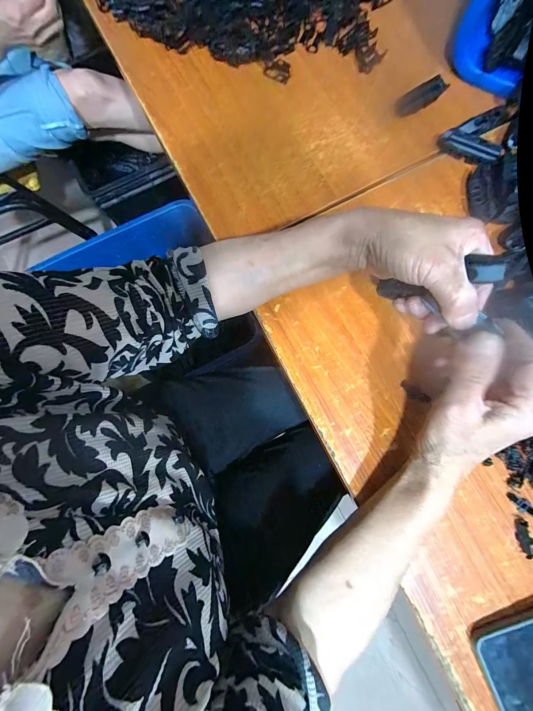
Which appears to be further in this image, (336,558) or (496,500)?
(496,500)

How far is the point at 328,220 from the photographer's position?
25.0 centimetres

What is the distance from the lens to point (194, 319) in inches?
11.58

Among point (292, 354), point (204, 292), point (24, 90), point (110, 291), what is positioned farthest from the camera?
point (24, 90)

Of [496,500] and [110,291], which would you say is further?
[496,500]

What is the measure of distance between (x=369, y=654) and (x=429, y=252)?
3.962ft

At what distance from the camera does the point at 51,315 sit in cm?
19.8

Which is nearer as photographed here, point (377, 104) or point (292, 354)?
point (292, 354)

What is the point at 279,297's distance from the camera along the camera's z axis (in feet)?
1.093

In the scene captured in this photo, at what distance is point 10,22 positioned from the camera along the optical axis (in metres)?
0.423

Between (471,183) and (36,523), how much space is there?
52.0 centimetres

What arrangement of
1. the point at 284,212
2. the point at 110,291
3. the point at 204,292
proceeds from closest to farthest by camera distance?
the point at 110,291, the point at 204,292, the point at 284,212

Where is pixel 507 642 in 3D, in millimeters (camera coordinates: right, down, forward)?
(223, 265, 263)

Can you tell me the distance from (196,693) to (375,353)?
30.8 cm

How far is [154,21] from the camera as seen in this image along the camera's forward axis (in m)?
0.408

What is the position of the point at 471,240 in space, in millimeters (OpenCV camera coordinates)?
(160, -90, 222)

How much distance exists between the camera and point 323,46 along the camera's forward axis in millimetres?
410

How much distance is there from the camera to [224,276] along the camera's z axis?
0.906 ft

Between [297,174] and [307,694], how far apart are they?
1.690ft

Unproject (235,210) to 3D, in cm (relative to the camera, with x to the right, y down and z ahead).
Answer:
(-3.8, -18.0, 35.5)

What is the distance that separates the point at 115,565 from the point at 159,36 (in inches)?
25.61

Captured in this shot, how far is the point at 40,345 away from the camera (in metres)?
0.190

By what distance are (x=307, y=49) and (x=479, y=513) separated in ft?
2.095
